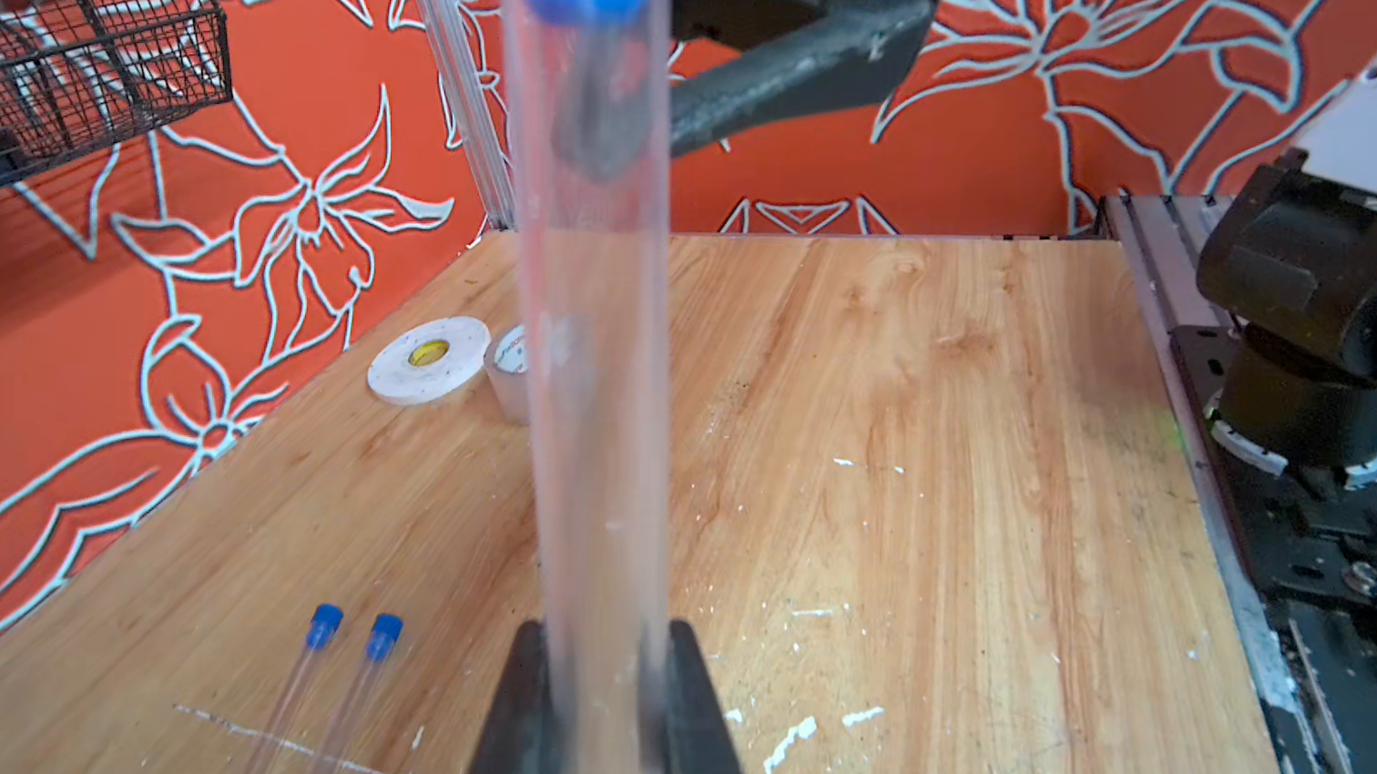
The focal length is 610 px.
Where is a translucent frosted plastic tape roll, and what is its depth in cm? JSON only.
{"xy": [431, 362], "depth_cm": 59.7}
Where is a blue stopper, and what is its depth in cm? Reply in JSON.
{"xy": [328, 616], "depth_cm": 38.0}
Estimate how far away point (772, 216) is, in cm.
74.6
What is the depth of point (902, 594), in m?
0.321
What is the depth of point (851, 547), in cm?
34.9
